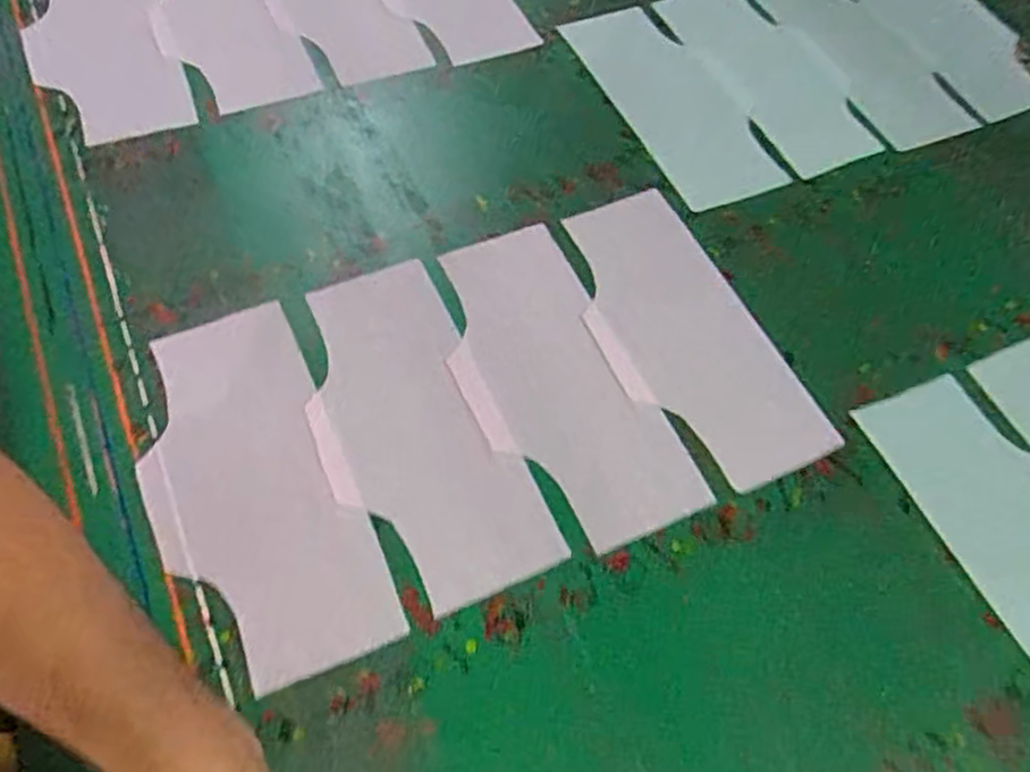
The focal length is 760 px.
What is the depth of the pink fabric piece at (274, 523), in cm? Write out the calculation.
Endpoints: (180, 331), (322, 672)
True size: about 26.8 cm
Size in pixels = sqrt((322 - 180)^2 + (672 - 331)^2) = 369 px
Distance = focal length * true size / size in pixels = 760 * 26.8 / 369 = 55.2 cm
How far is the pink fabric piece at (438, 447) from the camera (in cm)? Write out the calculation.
Endpoints: (331, 286), (489, 596)
True size: about 26.6 cm
Size in pixels = sqrt((489 - 331)^2 + (596 - 286)^2) = 348 px
Distance = focal length * true size / size in pixels = 760 * 26.6 / 348 = 58.1 cm
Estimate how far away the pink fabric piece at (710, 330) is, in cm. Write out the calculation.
Endpoints: (584, 212), (780, 476)
True size: about 27.9 cm
Size in pixels = sqrt((780 - 584)^2 + (476 - 212)^2) = 329 px
Distance = focal length * true size / size in pixels = 760 * 27.9 / 329 = 64.4 cm
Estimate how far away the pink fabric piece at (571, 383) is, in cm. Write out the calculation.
Endpoints: (463, 247), (646, 535)
True size: about 27.7 cm
Size in pixels = sqrt((646 - 463)^2 + (535 - 247)^2) = 341 px
Distance = focal length * true size / size in pixels = 760 * 27.7 / 341 = 61.7 cm
